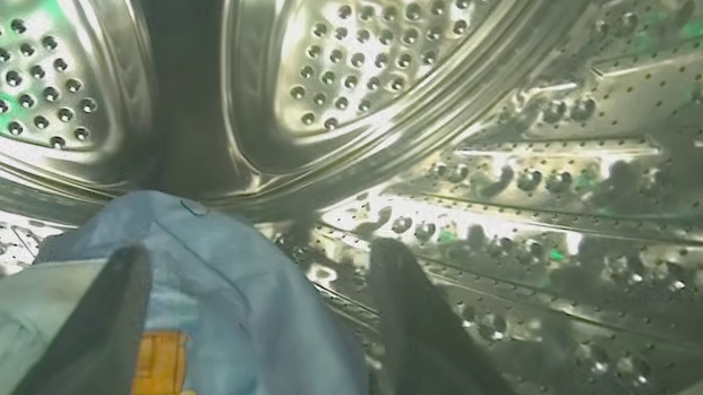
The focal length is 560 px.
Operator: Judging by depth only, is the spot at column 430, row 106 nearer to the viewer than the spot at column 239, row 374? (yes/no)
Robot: no
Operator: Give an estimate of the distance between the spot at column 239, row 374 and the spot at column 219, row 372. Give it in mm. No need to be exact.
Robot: 7 mm
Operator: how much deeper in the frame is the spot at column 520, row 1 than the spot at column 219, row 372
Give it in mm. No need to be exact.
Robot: 144 mm
